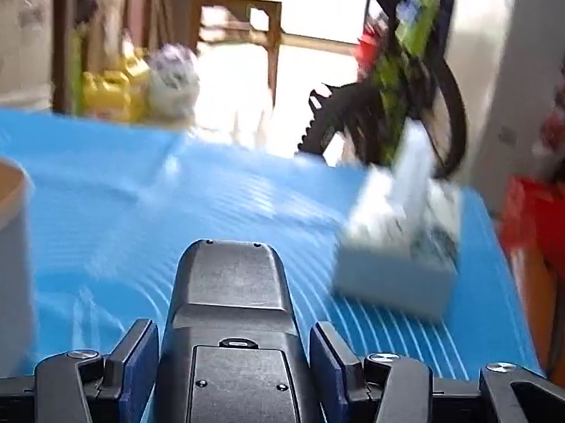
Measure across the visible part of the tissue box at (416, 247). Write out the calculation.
Actual size ~ 8.5 cm
Endpoints: (343, 231), (457, 256)
Size in the image = sqrt((457 - 343)**2 + (256 - 231)**2) = 117 px
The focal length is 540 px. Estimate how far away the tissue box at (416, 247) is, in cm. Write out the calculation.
Distance from the camera = focal length * actual size / size in the image = 540 * 8.5 / 117 = 39.2 cm
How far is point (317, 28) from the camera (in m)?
3.102
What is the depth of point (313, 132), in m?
0.696
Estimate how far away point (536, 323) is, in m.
0.587
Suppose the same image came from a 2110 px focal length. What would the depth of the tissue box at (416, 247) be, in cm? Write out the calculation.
Distance from the camera = focal length * actual size / size in the image = 2110 * 8.5 / 117 = 153.3 cm
